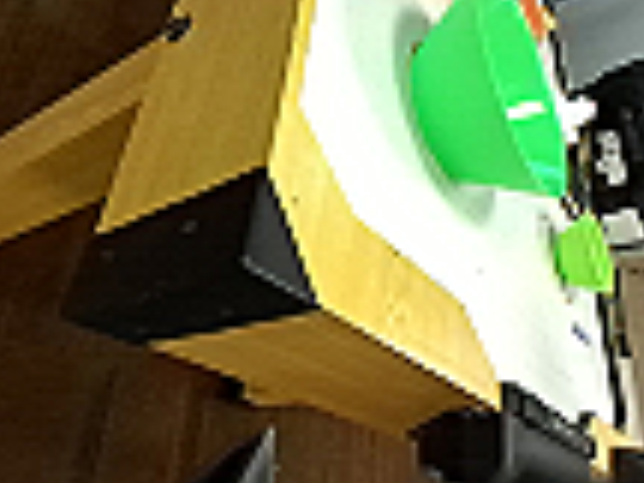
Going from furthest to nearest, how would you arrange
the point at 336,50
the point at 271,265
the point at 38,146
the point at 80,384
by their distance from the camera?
the point at 80,384, the point at 38,146, the point at 336,50, the point at 271,265

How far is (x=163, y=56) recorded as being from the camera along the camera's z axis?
0.394 metres

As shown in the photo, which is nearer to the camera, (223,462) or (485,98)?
(223,462)

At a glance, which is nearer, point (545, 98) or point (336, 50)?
point (336, 50)

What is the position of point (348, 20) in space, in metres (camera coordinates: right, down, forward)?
(0.019, -0.158, 0.383)

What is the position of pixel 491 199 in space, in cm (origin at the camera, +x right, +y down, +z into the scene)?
(17.5, -4.3, 54.8)

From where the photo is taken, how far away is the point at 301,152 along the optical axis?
0.890ft

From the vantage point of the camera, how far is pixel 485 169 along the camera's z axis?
42.5 centimetres

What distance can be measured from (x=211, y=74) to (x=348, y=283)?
0.513ft

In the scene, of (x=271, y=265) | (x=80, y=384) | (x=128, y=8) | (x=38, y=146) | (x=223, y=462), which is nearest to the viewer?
(x=223, y=462)

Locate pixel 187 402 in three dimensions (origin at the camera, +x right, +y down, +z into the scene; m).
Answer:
(-0.276, 0.334, 1.152)

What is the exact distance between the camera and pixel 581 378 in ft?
2.242

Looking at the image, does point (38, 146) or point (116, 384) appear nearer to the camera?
point (38, 146)

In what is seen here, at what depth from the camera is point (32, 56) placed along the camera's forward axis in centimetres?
104.7

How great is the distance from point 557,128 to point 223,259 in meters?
0.422

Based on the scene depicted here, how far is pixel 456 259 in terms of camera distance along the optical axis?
43.8 cm

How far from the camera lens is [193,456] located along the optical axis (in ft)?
3.716

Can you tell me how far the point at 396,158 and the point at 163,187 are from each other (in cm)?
17.2

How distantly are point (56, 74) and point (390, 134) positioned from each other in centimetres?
92.1

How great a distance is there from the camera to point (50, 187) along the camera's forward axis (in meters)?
0.553

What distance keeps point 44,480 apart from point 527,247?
83.4cm

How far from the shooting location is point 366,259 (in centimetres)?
29.9

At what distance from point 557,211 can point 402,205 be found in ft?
1.654
